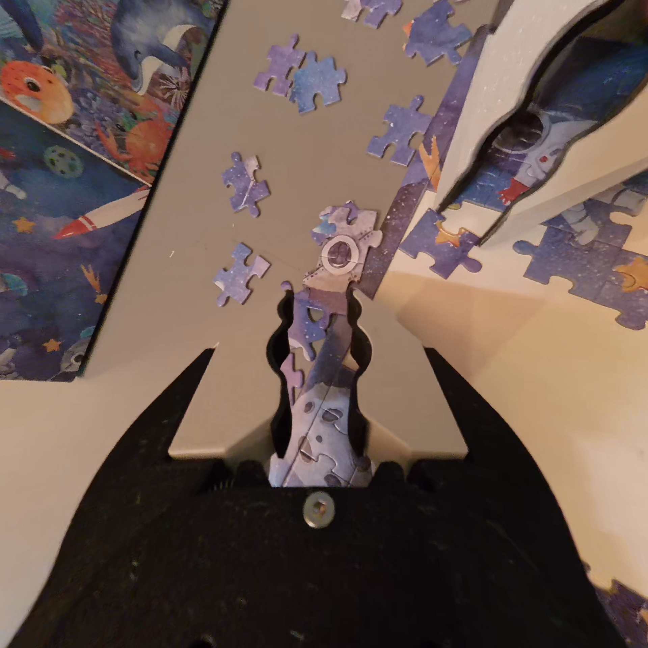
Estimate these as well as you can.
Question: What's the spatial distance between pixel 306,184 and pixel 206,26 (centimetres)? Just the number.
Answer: 14

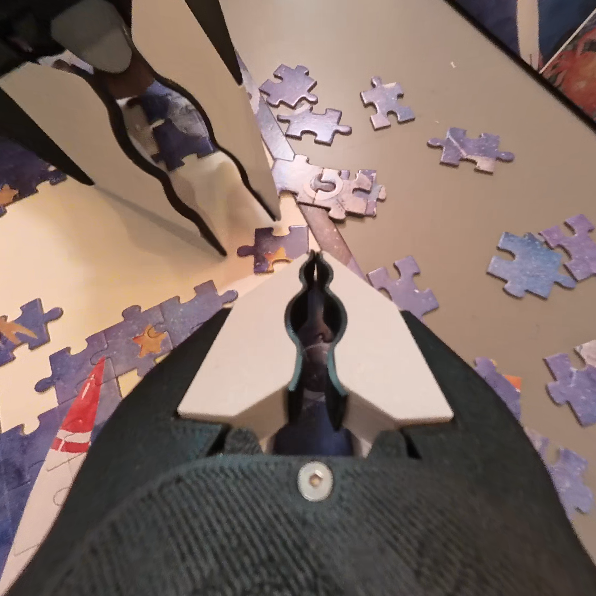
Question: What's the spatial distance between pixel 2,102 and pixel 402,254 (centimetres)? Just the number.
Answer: 18

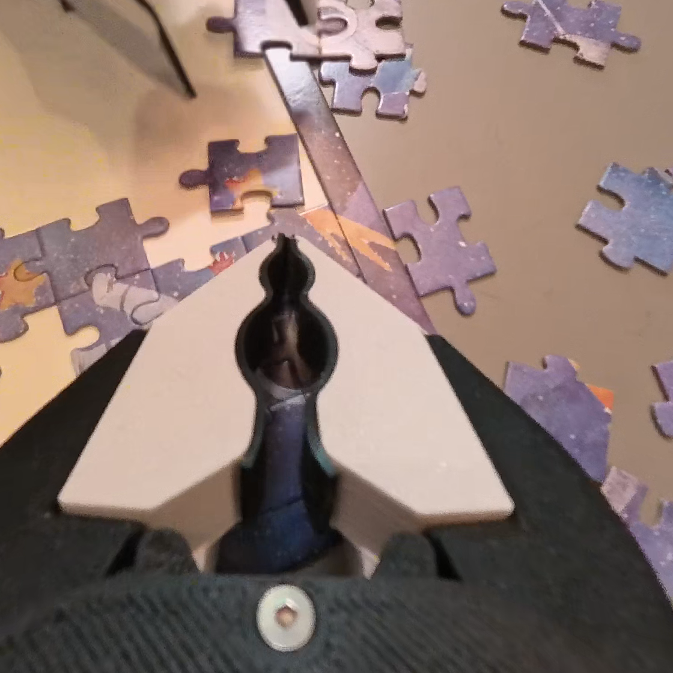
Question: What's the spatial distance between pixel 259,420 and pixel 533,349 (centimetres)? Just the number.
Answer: 11

